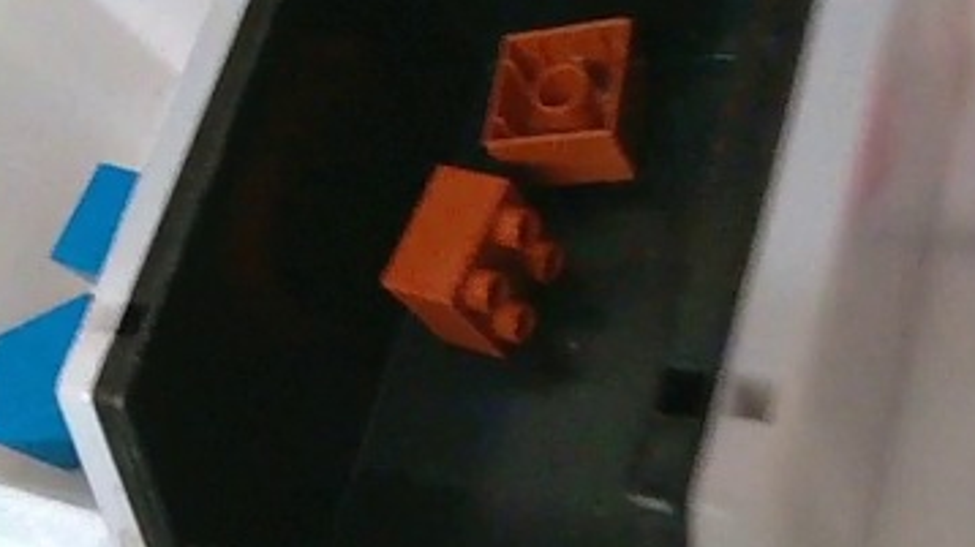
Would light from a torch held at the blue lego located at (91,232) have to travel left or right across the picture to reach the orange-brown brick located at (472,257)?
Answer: Right.
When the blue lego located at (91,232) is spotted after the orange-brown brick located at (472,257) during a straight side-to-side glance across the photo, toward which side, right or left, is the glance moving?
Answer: Left.
